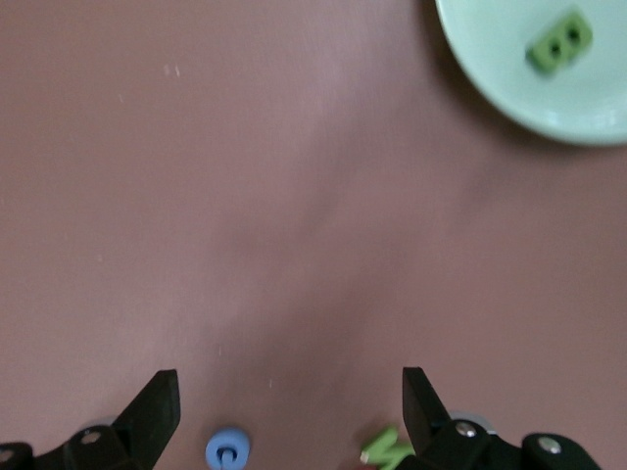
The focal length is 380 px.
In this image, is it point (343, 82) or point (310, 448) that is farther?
point (310, 448)

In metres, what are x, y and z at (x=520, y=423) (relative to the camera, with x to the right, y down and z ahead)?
(0.149, 0.136, 0.273)

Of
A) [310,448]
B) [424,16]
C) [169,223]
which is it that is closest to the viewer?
[424,16]

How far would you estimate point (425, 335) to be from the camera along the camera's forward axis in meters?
0.26

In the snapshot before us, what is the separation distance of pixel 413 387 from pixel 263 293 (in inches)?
5.89

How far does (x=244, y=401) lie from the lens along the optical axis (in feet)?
0.91

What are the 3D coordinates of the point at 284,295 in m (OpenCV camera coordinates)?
(-0.021, 0.040, 0.261)

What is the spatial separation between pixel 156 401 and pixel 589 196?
271 mm

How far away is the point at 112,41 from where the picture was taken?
0.23 metres

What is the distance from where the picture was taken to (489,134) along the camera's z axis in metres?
0.24

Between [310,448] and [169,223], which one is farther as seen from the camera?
[310,448]

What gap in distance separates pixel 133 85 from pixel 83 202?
84 millimetres

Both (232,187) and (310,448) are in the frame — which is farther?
(310,448)

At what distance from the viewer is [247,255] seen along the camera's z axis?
0.26m

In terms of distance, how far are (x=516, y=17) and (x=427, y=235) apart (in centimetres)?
14.1

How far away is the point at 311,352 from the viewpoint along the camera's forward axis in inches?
10.53

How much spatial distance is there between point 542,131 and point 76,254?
0.31 metres

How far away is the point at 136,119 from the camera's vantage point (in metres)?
0.24

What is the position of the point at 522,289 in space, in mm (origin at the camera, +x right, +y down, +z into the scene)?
(140, 36, 255)

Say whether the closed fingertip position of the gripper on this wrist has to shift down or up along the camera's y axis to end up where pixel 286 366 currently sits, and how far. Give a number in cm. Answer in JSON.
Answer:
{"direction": "down", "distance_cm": 3.3}

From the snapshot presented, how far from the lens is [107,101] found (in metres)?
0.24

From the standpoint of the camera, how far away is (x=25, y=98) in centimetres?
24.2

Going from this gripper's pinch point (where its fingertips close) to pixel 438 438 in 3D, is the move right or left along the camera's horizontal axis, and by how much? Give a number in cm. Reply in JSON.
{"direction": "right", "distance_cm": 4.4}

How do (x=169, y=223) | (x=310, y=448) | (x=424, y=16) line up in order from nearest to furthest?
(x=424, y=16)
(x=169, y=223)
(x=310, y=448)

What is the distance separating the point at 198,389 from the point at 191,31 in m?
0.24

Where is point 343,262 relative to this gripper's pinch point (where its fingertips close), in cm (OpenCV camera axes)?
(2.9, -4.2, 9.2)

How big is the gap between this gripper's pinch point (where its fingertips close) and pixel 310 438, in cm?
14.7
